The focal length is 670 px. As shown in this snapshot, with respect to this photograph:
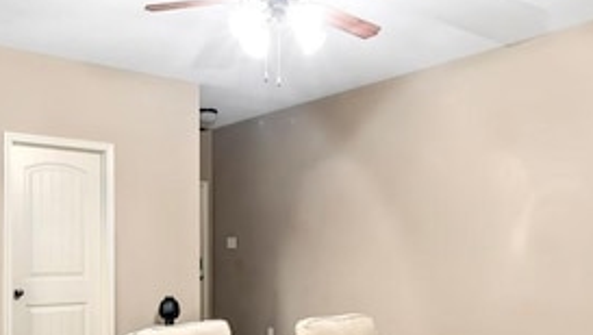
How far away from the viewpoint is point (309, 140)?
616 cm

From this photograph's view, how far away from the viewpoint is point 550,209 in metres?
4.27

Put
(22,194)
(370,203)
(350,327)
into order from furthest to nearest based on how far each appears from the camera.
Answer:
(370,203), (22,194), (350,327)

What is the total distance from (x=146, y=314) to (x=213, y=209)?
252 centimetres

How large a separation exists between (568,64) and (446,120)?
0.95 meters

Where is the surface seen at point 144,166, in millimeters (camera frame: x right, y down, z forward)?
(-1154, 7, 5124)

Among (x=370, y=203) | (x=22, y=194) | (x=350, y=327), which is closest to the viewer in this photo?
(x=350, y=327)

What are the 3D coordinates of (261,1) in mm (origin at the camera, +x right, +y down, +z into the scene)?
(-158, -737, 3162)

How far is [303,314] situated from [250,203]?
1.34 m

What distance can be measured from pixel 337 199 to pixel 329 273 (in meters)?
0.66

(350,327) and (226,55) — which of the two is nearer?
(350,327)

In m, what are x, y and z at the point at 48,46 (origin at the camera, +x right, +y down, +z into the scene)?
(-1.64, -0.78, 4.58)

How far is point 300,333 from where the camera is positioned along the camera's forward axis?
12.2 ft

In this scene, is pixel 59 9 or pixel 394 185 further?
pixel 394 185

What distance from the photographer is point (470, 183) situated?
15.6 feet

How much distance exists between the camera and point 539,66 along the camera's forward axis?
4.41 m

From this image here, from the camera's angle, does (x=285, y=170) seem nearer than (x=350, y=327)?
No

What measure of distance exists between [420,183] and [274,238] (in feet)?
6.25

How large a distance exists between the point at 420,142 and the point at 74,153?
2539mm

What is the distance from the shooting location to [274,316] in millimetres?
6444

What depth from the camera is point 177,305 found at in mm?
5091

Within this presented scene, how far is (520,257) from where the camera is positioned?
173 inches

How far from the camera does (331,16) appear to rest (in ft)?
10.2
